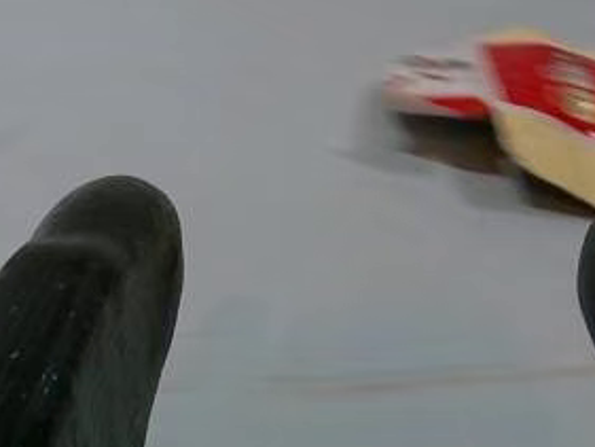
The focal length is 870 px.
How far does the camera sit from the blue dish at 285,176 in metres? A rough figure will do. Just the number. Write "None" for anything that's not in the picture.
None
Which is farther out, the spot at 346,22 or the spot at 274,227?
spot at 346,22
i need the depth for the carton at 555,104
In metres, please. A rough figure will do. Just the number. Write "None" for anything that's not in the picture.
0.32
